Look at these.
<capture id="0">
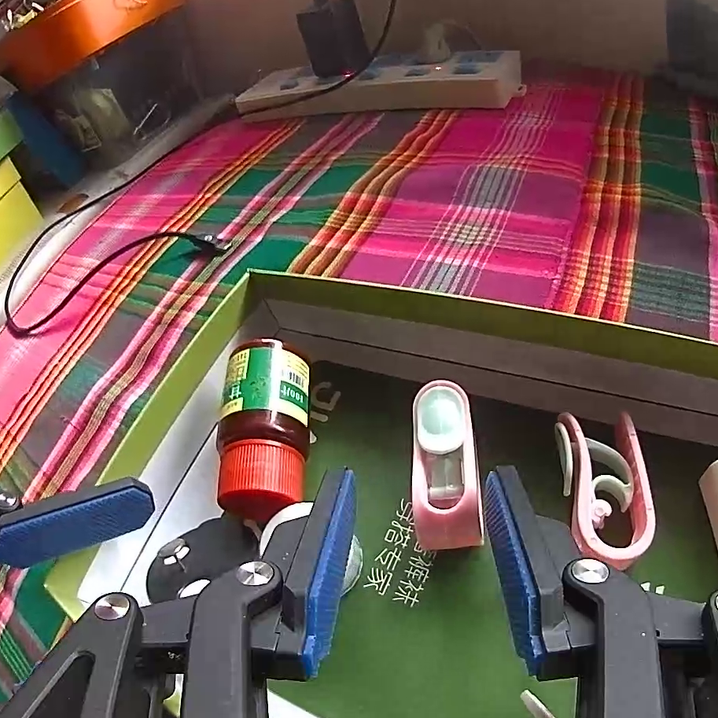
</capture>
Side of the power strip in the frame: right.
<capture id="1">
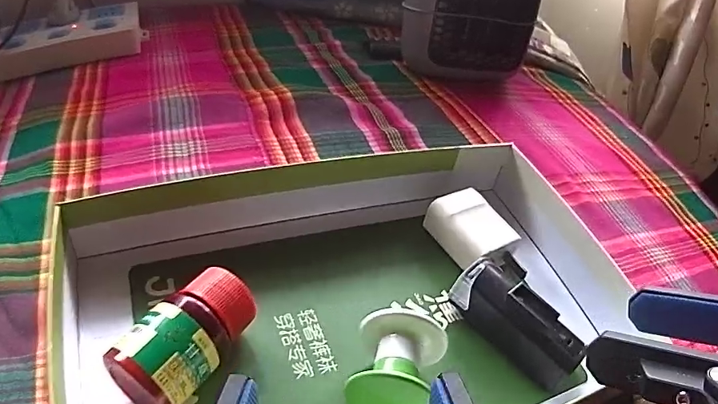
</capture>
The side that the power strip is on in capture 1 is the left.
